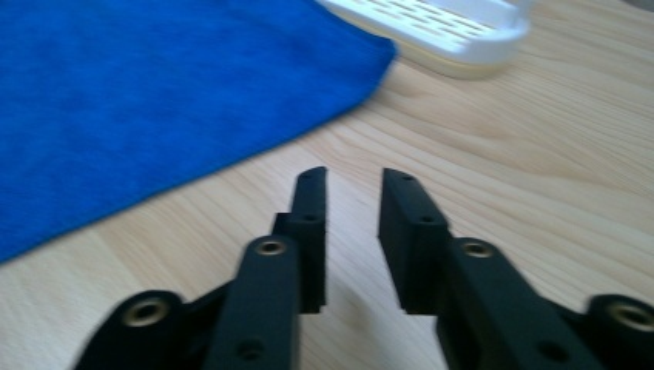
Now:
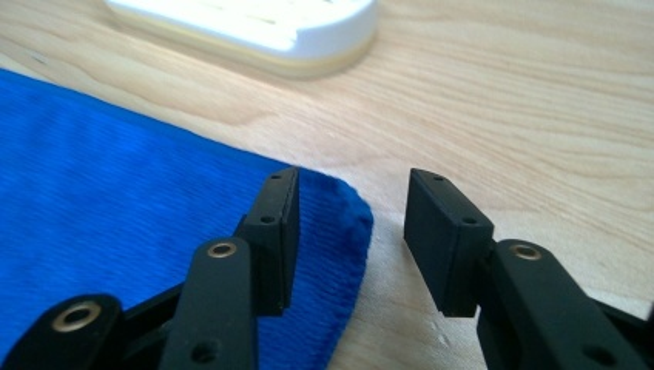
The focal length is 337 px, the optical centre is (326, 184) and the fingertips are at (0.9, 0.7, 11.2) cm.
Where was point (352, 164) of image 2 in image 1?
[494, 137]
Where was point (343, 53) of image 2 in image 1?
[492, 65]
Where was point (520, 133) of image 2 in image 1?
[623, 144]
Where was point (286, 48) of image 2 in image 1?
[454, 51]
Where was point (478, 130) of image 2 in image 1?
[590, 136]
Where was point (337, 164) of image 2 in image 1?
[482, 135]
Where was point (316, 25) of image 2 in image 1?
[485, 38]
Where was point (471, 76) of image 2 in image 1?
[583, 101]
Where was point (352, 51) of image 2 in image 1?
[497, 66]
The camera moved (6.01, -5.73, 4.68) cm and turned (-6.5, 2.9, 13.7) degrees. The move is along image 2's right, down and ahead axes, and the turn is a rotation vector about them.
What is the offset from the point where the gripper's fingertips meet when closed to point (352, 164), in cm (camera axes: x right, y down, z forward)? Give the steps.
In image 1: (494, 137)
Lens distortion: small
Corrected for the turn = (494, 137) rotated by (6.5, -2.9, -13.7) degrees = (457, 62)
Shift in x = 457 - 352 = 105 px
Pixels from centre = 457 - 326 = 131 px
Depth = (focal length · move right - pixels from centre · move ahead) / shift = (337 · 6.01 - 131 · 4.68) / 105 = (2025.37 - 613.08) / 105 = 1412.29 / 105 = 13.5 cm
Right of the camera = (x - centre x) · depth / focal length = (352 - 326) · 13.5 / 337 = 1.0 cm
Down from the camera = (y - centre y) · depth / focal length = (164 - 184) · 13.5 / 337 = -0.8 cm
Offset = (right, down, depth) - fingertips = (1.0, -0.8, 13.5) - (0.9, 0.7, 11.2) = (0.1, -1.5, 2.3) cm
Between the fingers? no
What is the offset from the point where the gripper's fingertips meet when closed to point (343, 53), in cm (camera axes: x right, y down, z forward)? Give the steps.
In image 1: (492, 65)
Lens distortion: small
Corrected for the turn = (492, 65) rotated by (6.5, -2.9, -13.7) degrees = (442, -12)
Shift in x = 442 - 343 = 99 px
Pixels from centre = 442 - 326 = 116 px
Depth = (focal length · move right - pixels from centre · move ahead) / shift = (337 · 6.01 - 116 · 4.68) / 99 = (2025.37 - 542.88) / 99 = 1482.49 / 99 = 15.0 cm
Right of the camera = (x - centre x) · depth / focal length = (343 - 326) · 15.0 / 337 = 0.8 cm
Down from the camera = (y - centre y) · depth / focal length = (53 - 184) · 15.0 / 337 = -5.8 cm
Offset = (right, down, depth) - fingertips = (0.8, -5.8, 15.0) - (0.9, 0.7, 11.2) = (-0.1, -6.5, 3.8) cm
Between the fingers? no
